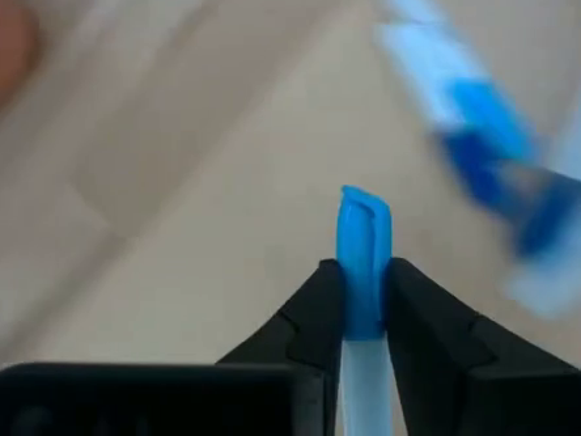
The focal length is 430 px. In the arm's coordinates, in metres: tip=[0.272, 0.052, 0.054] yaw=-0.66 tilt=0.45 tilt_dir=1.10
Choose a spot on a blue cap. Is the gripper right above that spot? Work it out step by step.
Blue cap: at (364, 291)
Going straight down, the gripper lands at: (350, 266)
Gap right in the image ≈ 0.004 m
Gap up in the image ≈ -0.002 m
Image right, in the arm's axes = (cos(yaw), sin(yaw)) = (cos(-0.66), sin(-0.66)) = (0.790, -0.613)
Image up, in the arm's axes = (-sin(yaw), cos(yaw)) = (0.613, 0.790)
Move = gap right · image right + gap up · image up = 0.004 · (0.790, -0.613) + (-0.002) · (0.613, 0.790) = (0.002, -0.004) m
Goal = tip + move = (0.272, 0.052) + (0.002, -0.004) = (0.274, 0.048) m
Length of the move = √(0.002² + (-0.004)²) = 0.004 m
Lined up (within 0.02 m)? 0.004 < 0.02, so yes
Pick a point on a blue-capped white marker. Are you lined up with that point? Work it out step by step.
Blue-capped white marker: at (364, 227)
Going straight down, the gripper lands at: (350, 266)
Gap right in the image ≈ 0.004 m
Gap up in the image ≈ 0.012 m
Image right, in the arm's axes = (cos(yaw), sin(yaw)) = (cos(-0.66), sin(-0.66)) = (0.790, -0.613)
Image up, in the arm's axes = (-sin(yaw), cos(yaw)) = (0.613, 0.790)
Move = gap right · image right + gap up · image up = 0.004 · (0.790, -0.613) + 0.012 · (0.613, 0.790) = (0.011, 0.007) m
Goal = tip + move = (0.272, 0.052) + (0.011, 0.007) = (0.283, 0.059) m
Length of the move = √(0.011² + 0.007²) = 0.013 m
Lined up (within 0.02 m)? 0.013 < 0.02, so yes
